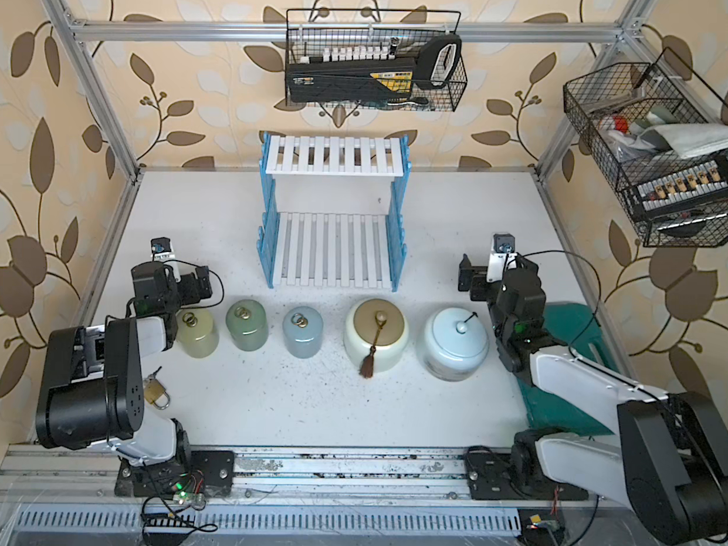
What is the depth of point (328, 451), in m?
0.78
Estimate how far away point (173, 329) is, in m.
0.74
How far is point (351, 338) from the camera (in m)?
0.83
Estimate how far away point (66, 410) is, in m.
0.45
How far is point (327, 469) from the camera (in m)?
0.76
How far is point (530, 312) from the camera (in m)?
0.67
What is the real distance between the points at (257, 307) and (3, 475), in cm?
52.9
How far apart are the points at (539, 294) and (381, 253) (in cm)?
41.6
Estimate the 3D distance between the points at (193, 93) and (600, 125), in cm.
91.2
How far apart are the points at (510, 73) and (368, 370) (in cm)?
75.7
